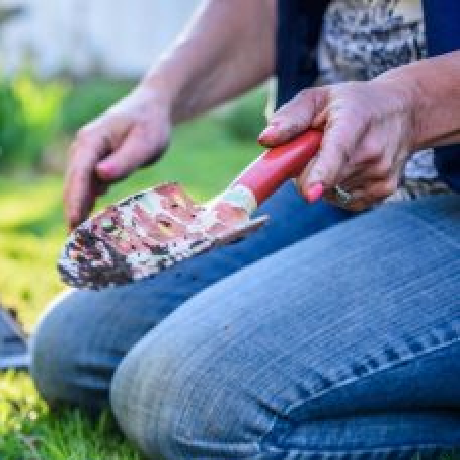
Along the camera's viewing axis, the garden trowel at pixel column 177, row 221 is 1.62m out.
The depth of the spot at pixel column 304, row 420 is 1.74m.
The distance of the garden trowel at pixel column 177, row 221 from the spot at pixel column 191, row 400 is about 0.21m.
